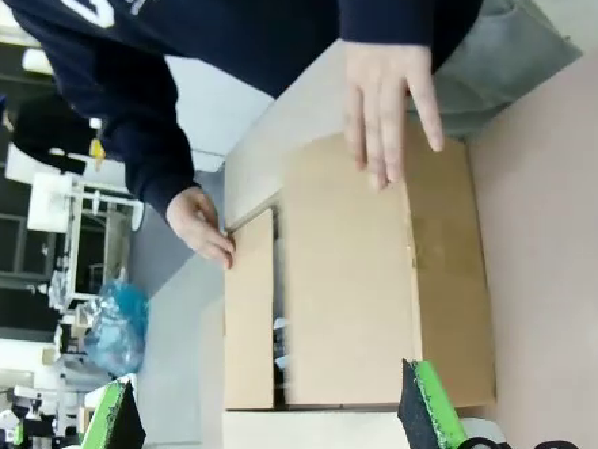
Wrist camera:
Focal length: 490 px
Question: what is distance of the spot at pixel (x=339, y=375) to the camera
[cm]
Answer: 44 cm.

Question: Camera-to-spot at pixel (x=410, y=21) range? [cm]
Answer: 37 cm.

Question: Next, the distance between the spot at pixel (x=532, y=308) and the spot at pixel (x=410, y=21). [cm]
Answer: 26 cm.

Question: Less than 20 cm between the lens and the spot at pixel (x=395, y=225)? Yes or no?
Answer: No.

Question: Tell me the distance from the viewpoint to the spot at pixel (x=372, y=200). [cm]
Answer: 44 cm.

